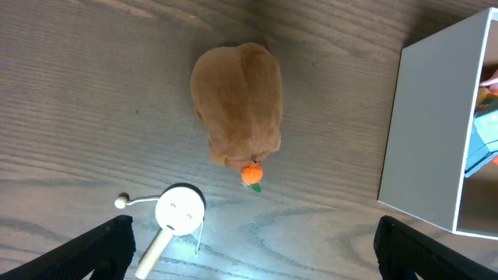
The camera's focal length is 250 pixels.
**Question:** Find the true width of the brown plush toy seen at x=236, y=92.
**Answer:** 7.2cm.

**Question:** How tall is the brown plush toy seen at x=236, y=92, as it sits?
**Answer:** 8.7cm.

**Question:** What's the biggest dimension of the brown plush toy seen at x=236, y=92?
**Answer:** 12.3cm.

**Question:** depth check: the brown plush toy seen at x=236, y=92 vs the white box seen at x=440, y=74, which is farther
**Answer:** The white box.

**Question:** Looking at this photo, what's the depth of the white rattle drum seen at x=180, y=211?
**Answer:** 26.7cm.

